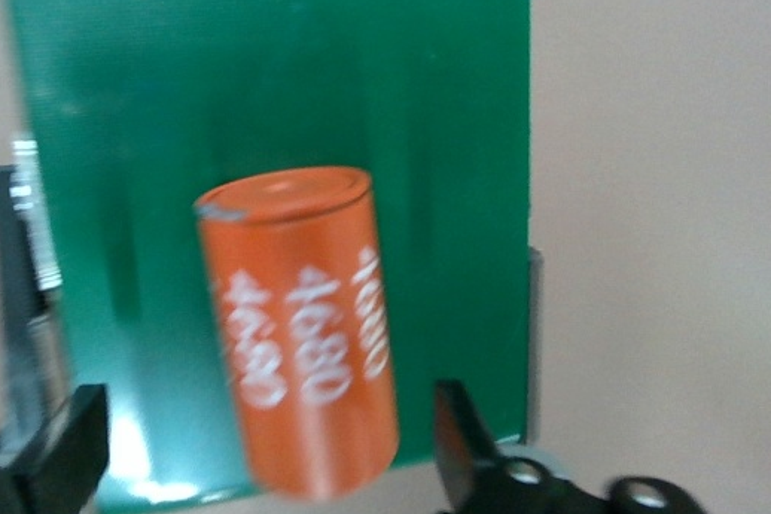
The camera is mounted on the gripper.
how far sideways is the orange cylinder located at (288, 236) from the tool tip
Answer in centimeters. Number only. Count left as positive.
-0.5
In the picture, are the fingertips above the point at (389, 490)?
yes
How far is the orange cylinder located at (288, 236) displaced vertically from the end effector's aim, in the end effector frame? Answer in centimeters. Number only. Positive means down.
-5.1
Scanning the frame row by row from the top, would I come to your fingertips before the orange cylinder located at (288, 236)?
no
